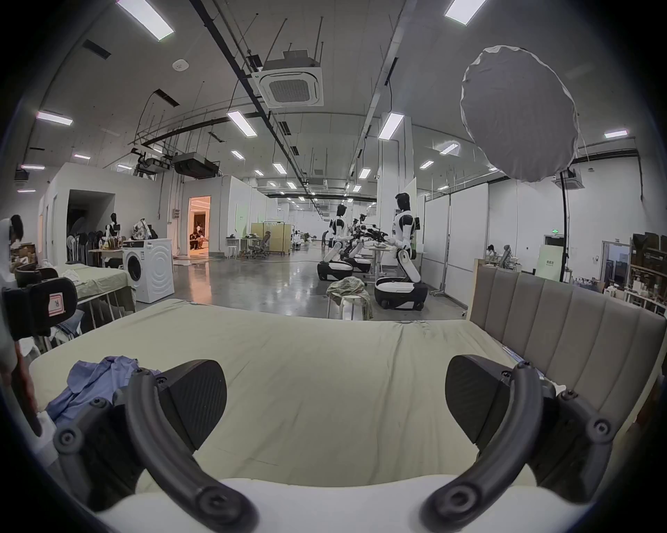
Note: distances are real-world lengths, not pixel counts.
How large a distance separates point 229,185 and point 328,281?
548.2 centimetres

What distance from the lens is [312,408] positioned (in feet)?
1.393

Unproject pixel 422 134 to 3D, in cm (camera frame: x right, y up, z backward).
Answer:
(331.8, 491.5, -582.0)

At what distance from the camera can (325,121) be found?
229.76 inches

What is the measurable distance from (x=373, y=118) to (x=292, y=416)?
7613 millimetres

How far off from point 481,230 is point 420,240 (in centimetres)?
203.9

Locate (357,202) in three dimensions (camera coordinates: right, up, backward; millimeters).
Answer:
(1043, 2756, -8206)

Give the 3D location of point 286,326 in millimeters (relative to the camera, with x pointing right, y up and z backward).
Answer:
(-230, -291, -925)

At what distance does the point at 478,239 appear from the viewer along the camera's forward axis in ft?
7.308

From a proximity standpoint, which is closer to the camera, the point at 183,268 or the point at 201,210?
the point at 183,268

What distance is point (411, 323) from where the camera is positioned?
102.1cm

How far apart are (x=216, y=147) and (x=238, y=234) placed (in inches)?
171.27

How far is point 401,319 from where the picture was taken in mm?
2209

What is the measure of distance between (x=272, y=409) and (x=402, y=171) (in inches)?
263.37

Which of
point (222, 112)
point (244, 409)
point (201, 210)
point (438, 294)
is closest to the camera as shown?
point (244, 409)

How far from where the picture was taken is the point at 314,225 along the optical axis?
26.246 feet

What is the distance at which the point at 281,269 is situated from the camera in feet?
17.181

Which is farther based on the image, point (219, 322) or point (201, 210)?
point (201, 210)

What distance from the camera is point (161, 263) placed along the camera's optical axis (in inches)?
80.69

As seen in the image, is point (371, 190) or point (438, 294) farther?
point (371, 190)

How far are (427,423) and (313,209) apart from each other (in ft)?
27.035

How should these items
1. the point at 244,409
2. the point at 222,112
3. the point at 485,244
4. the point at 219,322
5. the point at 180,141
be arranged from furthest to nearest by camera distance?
1. the point at 180,141
2. the point at 222,112
3. the point at 485,244
4. the point at 219,322
5. the point at 244,409

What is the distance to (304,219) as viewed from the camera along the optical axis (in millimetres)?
7957
